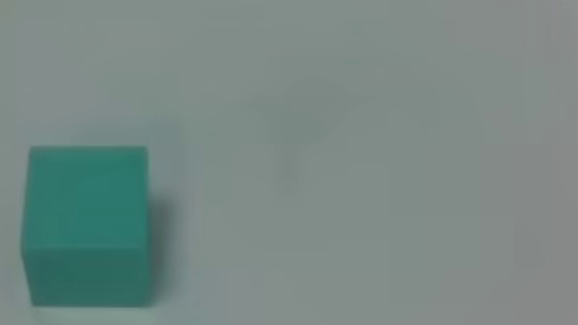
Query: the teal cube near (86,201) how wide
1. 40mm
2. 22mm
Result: 1
